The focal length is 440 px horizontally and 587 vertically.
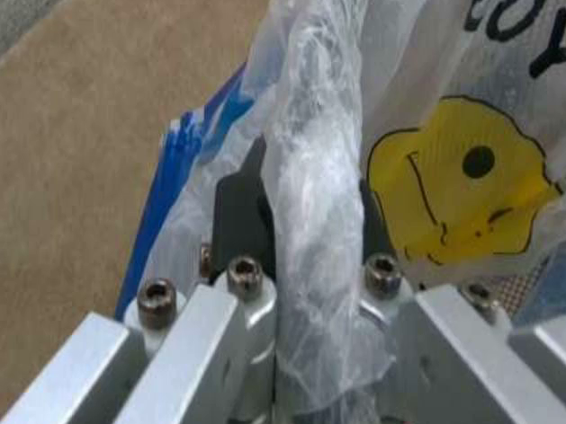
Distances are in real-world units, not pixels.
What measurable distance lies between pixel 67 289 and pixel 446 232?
39.6 cm

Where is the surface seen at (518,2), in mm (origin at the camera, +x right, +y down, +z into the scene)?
(90, -61, 174)

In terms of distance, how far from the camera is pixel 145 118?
1.940 feet

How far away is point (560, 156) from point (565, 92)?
0.079ft

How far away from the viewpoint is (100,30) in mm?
598

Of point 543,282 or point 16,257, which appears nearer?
point 543,282

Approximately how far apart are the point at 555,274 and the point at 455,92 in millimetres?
84

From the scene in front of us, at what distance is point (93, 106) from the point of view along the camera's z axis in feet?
1.819

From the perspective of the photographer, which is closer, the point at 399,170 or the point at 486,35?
the point at 486,35

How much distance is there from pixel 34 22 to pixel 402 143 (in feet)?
1.750

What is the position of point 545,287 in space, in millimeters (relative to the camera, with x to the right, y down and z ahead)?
(127, 27, 227)

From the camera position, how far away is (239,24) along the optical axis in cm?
76.0

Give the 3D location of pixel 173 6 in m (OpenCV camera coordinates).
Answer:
(-0.179, -0.251, 0.690)

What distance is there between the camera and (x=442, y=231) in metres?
0.247

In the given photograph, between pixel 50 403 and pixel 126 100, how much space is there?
0.567 m

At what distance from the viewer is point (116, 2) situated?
2.066 ft

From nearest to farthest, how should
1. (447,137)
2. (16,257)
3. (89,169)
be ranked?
1. (447,137)
2. (16,257)
3. (89,169)

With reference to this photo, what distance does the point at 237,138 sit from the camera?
0.141 m

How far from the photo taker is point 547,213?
0.708ft

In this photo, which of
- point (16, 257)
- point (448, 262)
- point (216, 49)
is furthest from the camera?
point (216, 49)

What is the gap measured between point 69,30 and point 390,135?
0.518 meters

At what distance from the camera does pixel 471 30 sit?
0.180 metres

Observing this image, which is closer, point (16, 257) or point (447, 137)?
point (447, 137)
